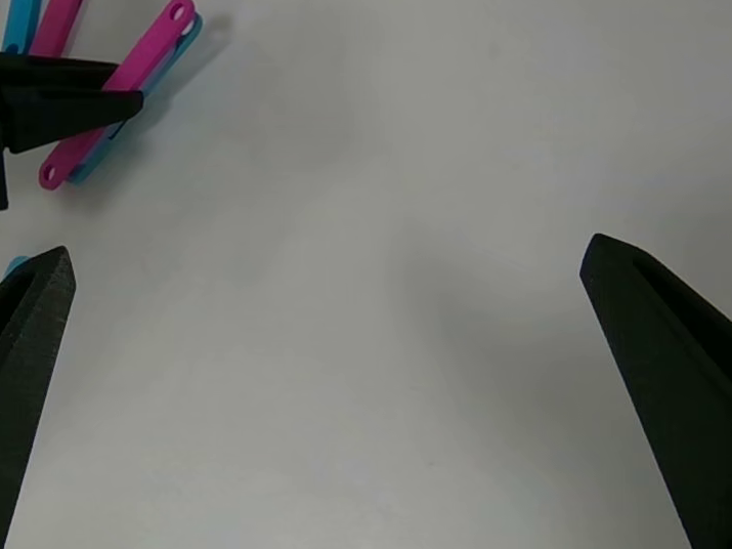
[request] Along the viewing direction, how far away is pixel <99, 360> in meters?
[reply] 0.330
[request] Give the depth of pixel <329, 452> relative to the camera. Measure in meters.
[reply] 0.297
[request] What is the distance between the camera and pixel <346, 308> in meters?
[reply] 0.313
